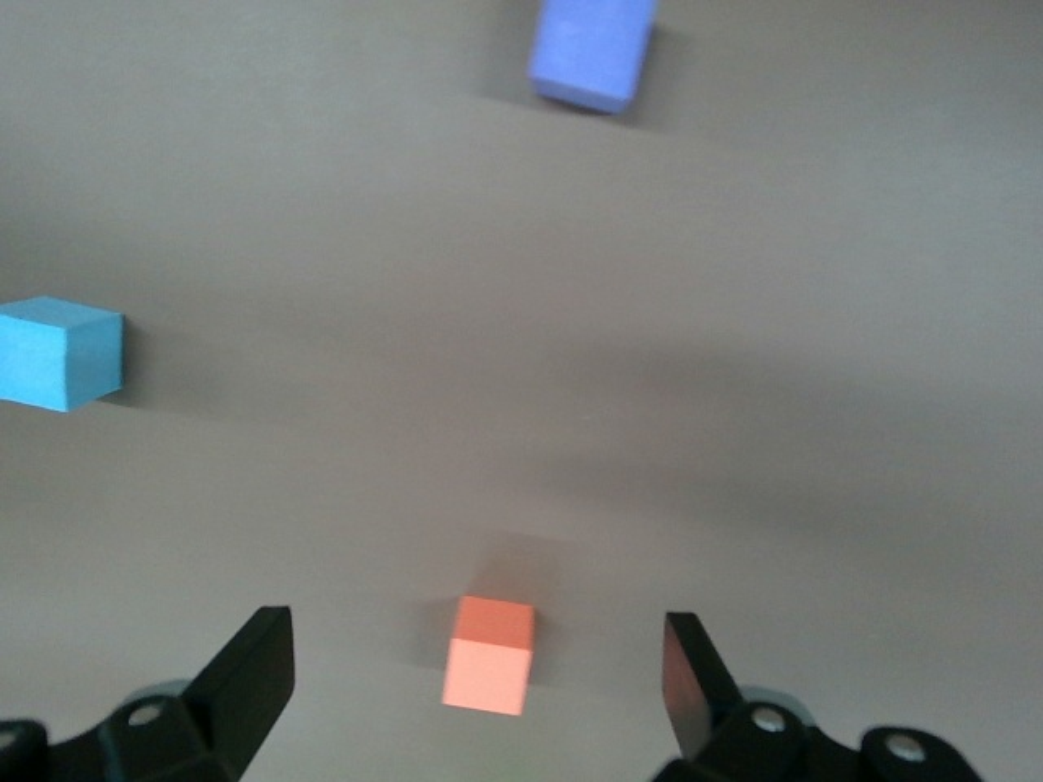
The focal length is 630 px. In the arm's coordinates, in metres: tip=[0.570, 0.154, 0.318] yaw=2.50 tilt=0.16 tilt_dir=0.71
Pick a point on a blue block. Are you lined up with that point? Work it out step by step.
Blue block: at (59, 346)
Going straight down, the gripper lands at: (521, 358)
Error right in the picture ≈ -0.308 m
Error up in the picture ≈ 0.022 m
Picture right, in the arm's axes = (cos(yaw), sin(yaw)) = (cos(2.50), sin(2.50)) = (-0.801, 0.598)
Picture up, in the arm's axes = (-sin(yaw), cos(yaw)) = (-0.598, -0.801)
Move = error right × picture right + error up × picture up = -0.308 × (-0.801, 0.598) + 0.022 × (-0.598, -0.801) = (0.234, -0.202) m
New position = tip + move = (0.570, 0.154) + (0.234, -0.202) = (0.804, -0.048) m
Distance to move = √(0.234² + (-0.202)²) = 0.309 m
Lined up (within 0.02 m)? 0.309 ≥ 0.02, so no
